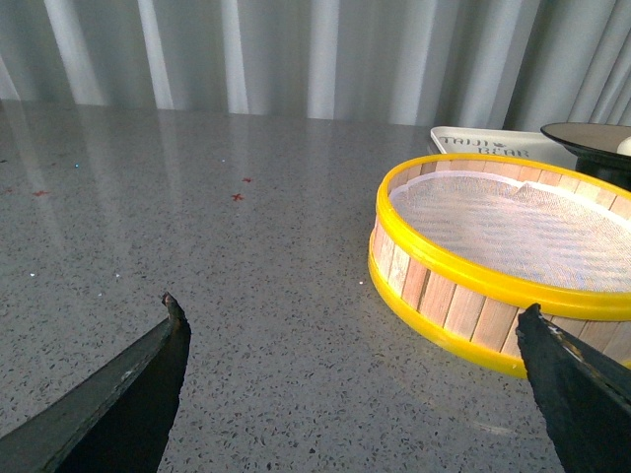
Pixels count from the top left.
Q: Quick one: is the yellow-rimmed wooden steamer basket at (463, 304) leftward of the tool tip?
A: no
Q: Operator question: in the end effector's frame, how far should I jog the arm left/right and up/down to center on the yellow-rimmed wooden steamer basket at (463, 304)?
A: 80 mm right / 80 mm down.
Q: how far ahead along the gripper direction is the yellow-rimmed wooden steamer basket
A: 106 mm forward.
